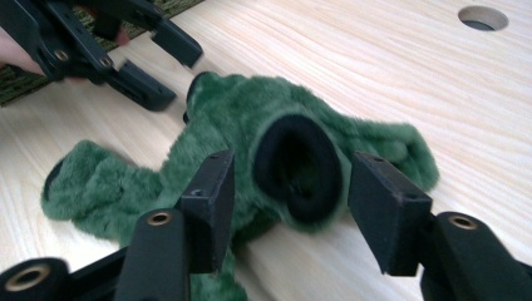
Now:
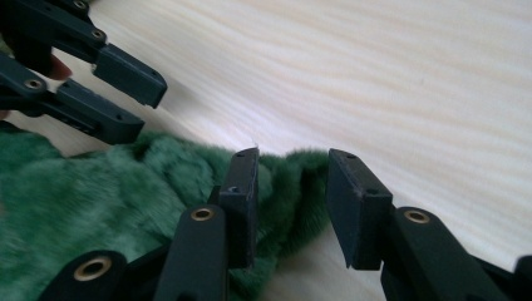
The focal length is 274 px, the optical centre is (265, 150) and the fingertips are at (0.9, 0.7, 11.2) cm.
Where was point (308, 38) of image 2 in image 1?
[377, 56]
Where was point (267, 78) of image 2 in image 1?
[345, 82]
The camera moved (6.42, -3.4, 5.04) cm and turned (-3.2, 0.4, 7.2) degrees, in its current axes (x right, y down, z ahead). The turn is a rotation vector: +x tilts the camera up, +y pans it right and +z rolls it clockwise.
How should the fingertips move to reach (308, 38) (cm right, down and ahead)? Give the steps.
Match in image 1: (377, 56)
Lens distortion: small
Corrected for the turn = (377, 56) rotated by (3.2, -0.4, -7.2) degrees = (363, 25)
Disparity in x = 363 - 308 = 55 px
Pixels from centre = 363 - 265 = 98 px
Depth = (focal length · move right - pixels from centre · move ahead) / disparity = (274 · 6.42 - 98 · 5.04) / 55 = (1759.08 - 493.92) / 55 = 1265.16 / 55 = 23.0 cm
Right of the camera = (x - centre x) · depth / focal length = (308 - 265) · 23.0 / 274 = 3.6 cm
Down from the camera = (y - centre y) · depth / focal length = (38 - 150) · 23.0 / 274 = -9.4 cm
Offset = (right, down, depth) - fingertips = (3.6, -9.4, 23.0) - (0.9, 0.7, 11.2) = (2.7, -10.1, 11.8) cm
If I closed now, would that point be between the fingertips? no
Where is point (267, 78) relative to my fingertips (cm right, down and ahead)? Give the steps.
Match in image 1: (345, 82)
Lens distortion: small
Corrected for the turn = (345, 82) rotated by (3.2, -0.4, -7.2) degrees = (334, 56)
Disparity in x = 334 - 267 = 67 px
Pixels from centre = 334 - 265 = 69 px
Depth = (focal length · move right - pixels from centre · move ahead) / disparity = (274 · 6.42 - 69 · 5.04) / 67 = (1759.08 - 347.76) / 67 = 1411.32 / 67 = 21.1 cm
Right of the camera = (x - centre x) · depth / focal length = (267 - 265) · 21.1 / 274 = 0.2 cm
Down from the camera = (y - centre y) · depth / focal length = (78 - 150) · 21.1 / 274 = -5.5 cm
Offset = (right, down, depth) - fingertips = (0.2, -5.5, 21.1) - (0.9, 0.7, 11.2) = (-0.7, -6.2, 9.9) cm
If I closed now, would that point be between the fingertips? no
